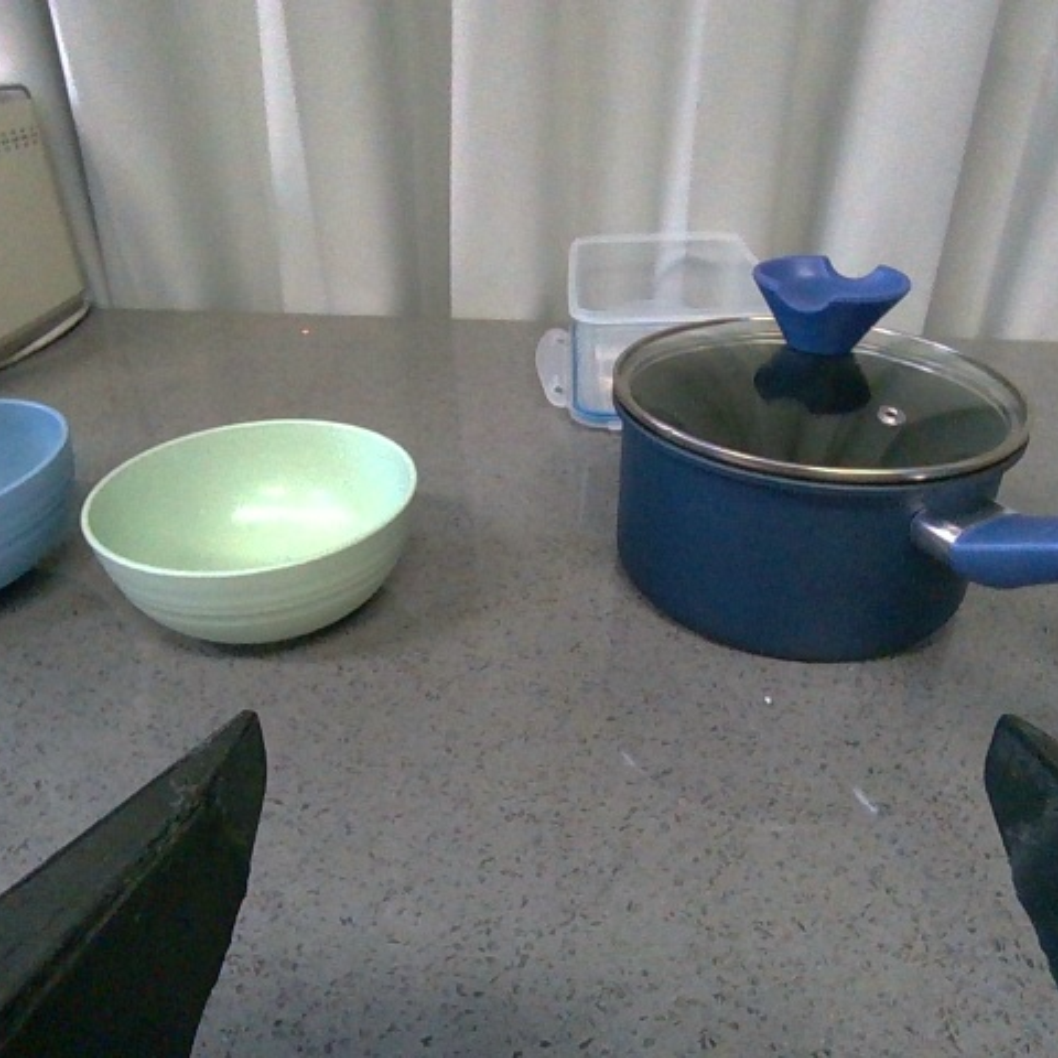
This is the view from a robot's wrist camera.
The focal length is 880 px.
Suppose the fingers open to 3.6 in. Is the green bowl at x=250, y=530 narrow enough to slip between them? no
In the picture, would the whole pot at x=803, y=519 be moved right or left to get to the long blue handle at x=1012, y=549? right
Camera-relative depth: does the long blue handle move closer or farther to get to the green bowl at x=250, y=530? farther
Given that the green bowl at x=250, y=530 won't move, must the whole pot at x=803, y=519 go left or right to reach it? left
